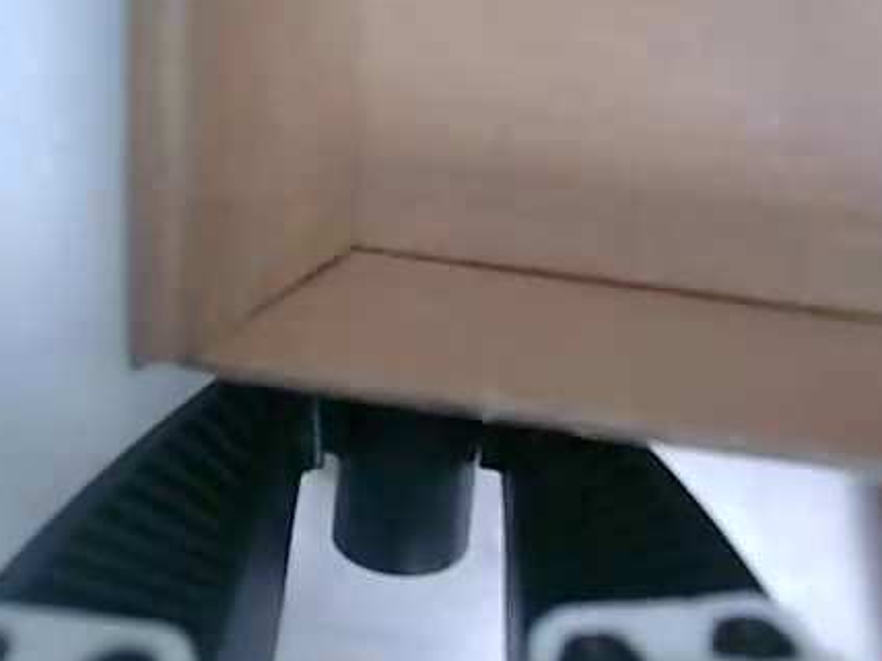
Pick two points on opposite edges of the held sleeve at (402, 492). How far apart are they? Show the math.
Actual span: about 1.7 cm
Edge pixels: (337, 486), (471, 500)
Apparent span = sqrt((471 - 337)^2 + (500 - 486)^2) = 135 px
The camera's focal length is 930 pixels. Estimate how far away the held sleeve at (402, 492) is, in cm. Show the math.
Distance = focal length * actual span / apparent span = 930 * 1.7 / 135 = 11.7 cm
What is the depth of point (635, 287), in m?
0.117
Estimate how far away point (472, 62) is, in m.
0.116
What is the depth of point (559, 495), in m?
0.099
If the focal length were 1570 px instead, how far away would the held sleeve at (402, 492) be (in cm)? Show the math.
Distance = focal length * actual span / apparent span = 1570 * 1.7 / 135 = 19.8 cm
